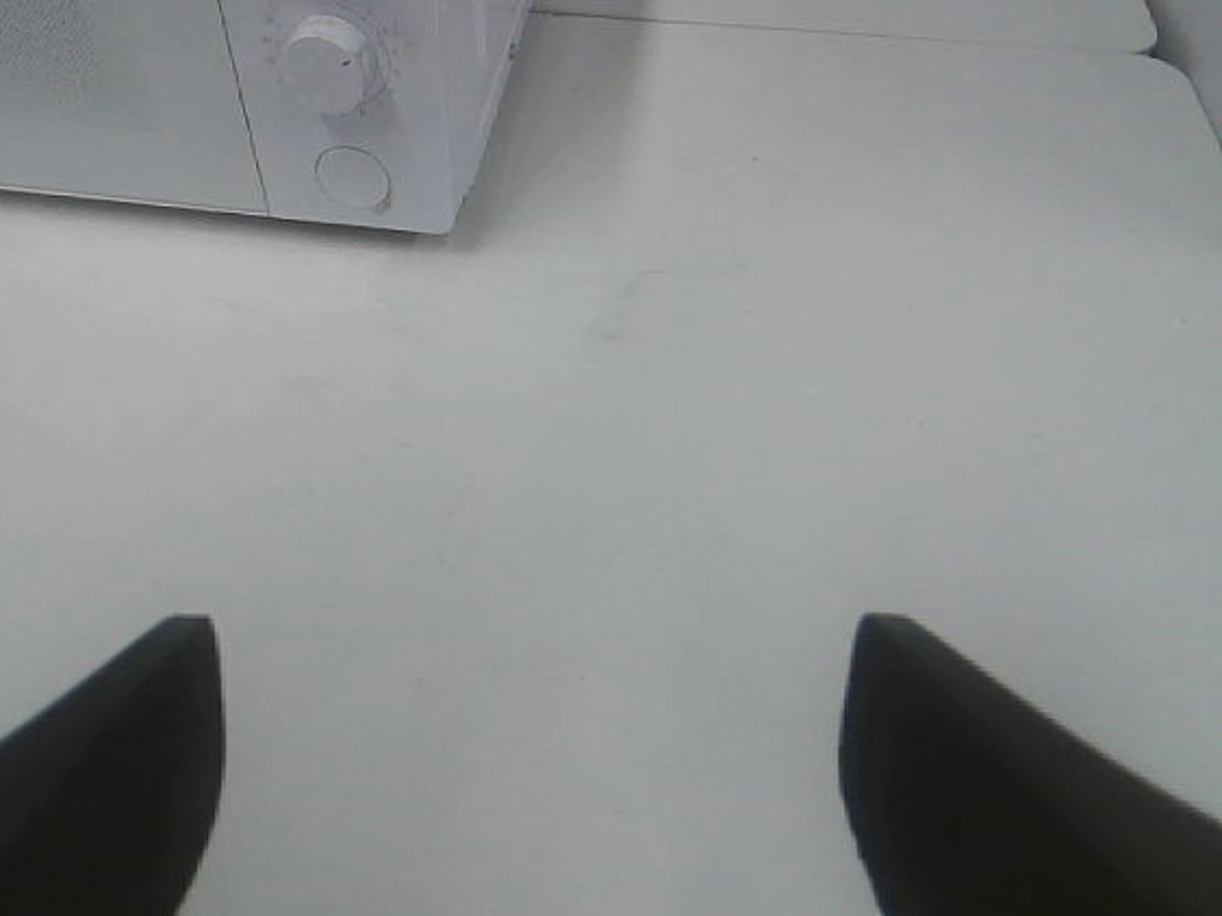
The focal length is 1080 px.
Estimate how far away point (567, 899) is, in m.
0.333
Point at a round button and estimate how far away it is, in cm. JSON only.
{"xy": [350, 174], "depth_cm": 51.0}
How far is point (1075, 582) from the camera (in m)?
0.408
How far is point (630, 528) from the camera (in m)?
0.427
